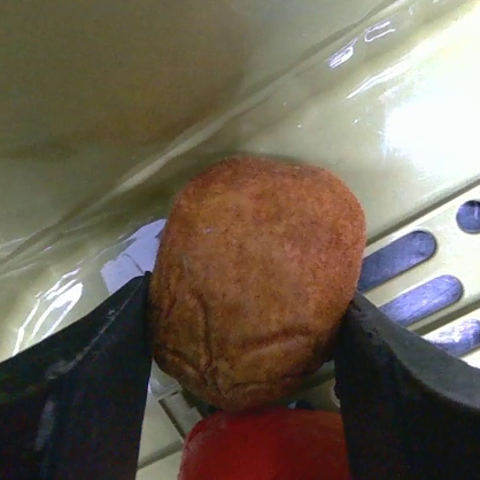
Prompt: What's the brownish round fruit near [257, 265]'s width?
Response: about 4.8cm

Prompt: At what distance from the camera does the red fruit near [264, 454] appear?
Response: about 12.6cm

